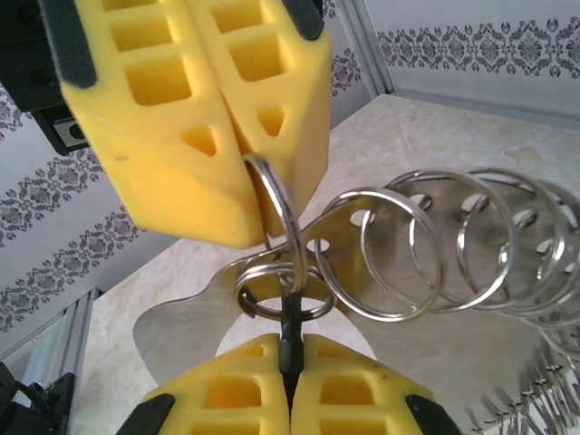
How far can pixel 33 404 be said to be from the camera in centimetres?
47.5

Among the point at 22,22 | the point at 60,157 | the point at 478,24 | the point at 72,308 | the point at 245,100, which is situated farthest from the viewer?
the point at 72,308

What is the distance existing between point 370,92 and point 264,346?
2.532 feet

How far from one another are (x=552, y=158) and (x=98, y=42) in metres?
0.463

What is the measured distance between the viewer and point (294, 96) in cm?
6.5

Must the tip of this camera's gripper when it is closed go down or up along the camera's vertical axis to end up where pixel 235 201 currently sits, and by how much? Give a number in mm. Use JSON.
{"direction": "up", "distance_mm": 39}

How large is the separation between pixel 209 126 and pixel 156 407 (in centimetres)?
4.8

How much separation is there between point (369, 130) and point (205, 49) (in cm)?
60.9

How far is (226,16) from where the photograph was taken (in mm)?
72

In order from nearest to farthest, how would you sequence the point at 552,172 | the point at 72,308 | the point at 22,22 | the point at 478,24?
the point at 22,22
the point at 552,172
the point at 478,24
the point at 72,308

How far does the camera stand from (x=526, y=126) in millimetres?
448

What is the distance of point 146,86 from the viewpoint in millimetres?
65

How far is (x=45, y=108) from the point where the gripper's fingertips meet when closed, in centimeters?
10.7

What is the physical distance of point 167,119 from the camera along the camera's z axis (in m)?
0.060

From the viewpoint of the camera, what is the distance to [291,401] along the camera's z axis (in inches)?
2.56

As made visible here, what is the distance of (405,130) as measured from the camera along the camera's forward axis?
1.902ft

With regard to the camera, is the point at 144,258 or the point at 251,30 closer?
the point at 251,30

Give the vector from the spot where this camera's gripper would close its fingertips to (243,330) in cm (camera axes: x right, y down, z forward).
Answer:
(-5.7, 9.7, 33.8)

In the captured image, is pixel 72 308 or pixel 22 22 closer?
pixel 22 22

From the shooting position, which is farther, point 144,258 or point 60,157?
point 144,258

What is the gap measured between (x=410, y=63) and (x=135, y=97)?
0.693 metres

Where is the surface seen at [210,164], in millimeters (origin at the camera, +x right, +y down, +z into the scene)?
(-13, -9, 58)

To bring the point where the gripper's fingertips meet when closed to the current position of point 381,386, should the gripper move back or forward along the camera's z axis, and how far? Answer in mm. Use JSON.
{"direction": "back", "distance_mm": 27}

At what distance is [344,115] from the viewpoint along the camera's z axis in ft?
2.525

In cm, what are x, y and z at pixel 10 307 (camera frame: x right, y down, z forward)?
(-53.7, 16.6, 67.7)

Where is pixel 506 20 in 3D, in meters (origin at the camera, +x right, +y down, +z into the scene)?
(0.272, -0.253, 0.444)

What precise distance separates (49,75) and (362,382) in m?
0.118
